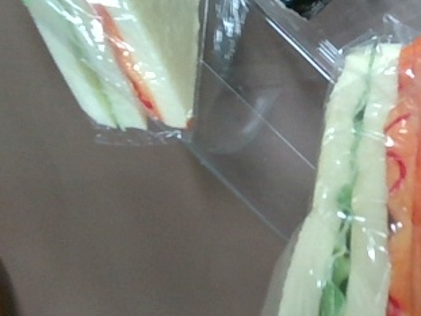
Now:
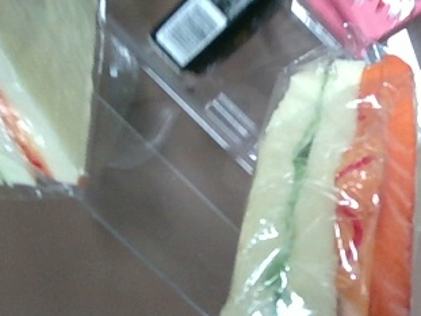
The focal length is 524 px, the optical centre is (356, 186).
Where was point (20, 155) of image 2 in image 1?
[132, 93]
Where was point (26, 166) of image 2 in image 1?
[138, 107]
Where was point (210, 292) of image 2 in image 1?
hidden
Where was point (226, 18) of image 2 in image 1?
out of view
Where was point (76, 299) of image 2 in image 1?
[184, 260]
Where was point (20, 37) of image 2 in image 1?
out of view
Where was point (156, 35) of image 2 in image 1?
out of view
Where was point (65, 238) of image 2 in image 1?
[173, 200]
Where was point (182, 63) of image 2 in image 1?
out of view
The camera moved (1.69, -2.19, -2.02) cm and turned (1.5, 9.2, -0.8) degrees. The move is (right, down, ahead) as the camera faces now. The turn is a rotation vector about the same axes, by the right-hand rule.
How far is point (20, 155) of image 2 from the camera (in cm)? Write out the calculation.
Same point in image 1: (132, 93)
Lens distortion: small
Corrected for the turn = (132, 93) rotated by (-1.5, -9.2, 0.8) degrees = (27, 96)
Disparity in y = 96 - 155 = -59 px
Pixels from centre = 96 - 186 = -90 px
Depth = (focal length * move down - pixels from centre * move ahead) / disparity = (524 * (-2.19) - (-90) * (-2.02)) / (-59) = (-1147.56 - 181.8) / (-59) = -1329.36 / (-59) = 22.5 cm
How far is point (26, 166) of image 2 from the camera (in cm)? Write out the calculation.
Same point in image 1: (138, 107)
Lens distortion: too large to triangulate
Depth by eye ≈ 23.9 cm
